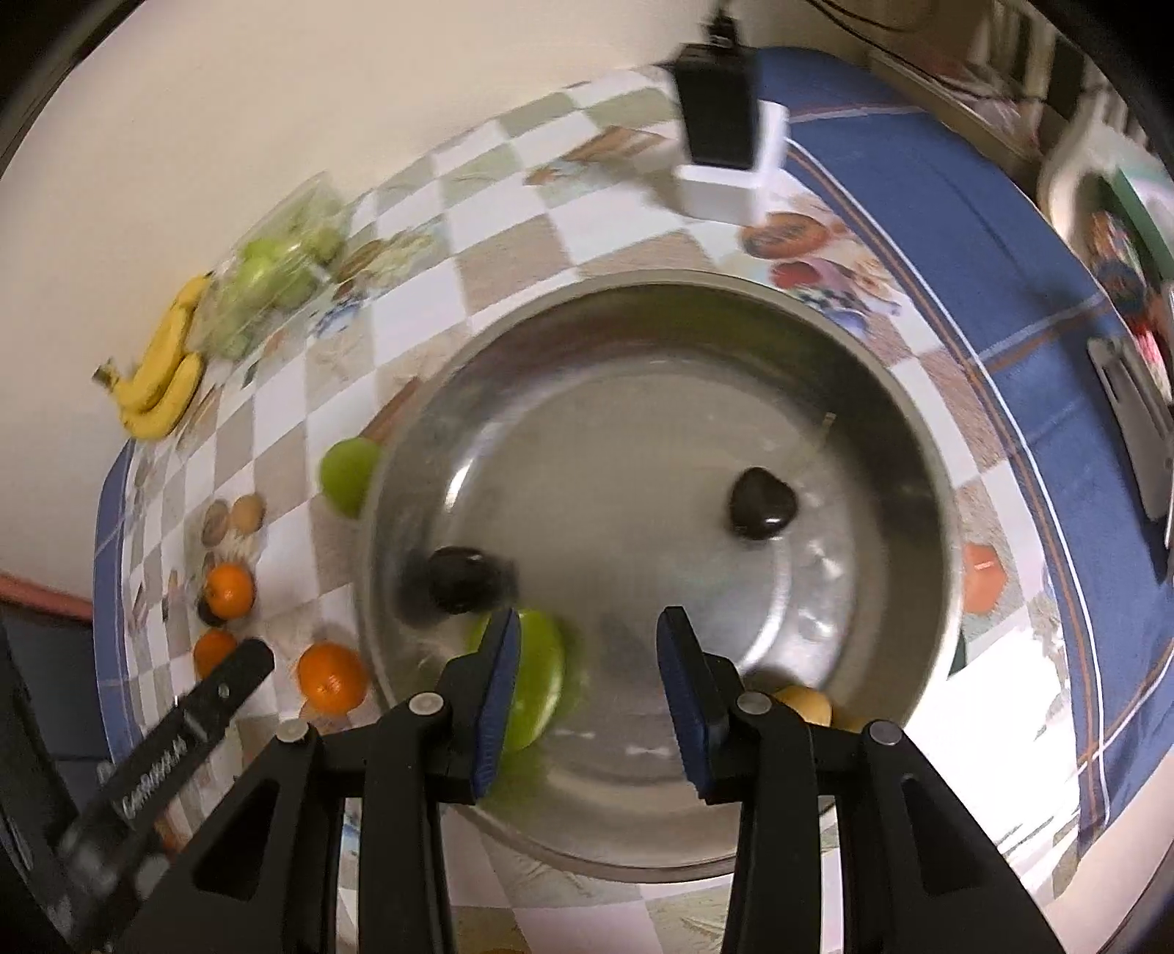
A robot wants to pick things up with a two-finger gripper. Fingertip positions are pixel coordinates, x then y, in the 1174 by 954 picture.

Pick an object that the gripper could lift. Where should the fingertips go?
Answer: [[248, 550], [263, 482]]

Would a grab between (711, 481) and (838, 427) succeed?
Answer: No

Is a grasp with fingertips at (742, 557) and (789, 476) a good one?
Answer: Yes

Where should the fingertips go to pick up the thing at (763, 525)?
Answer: [[704, 487], [814, 537]]

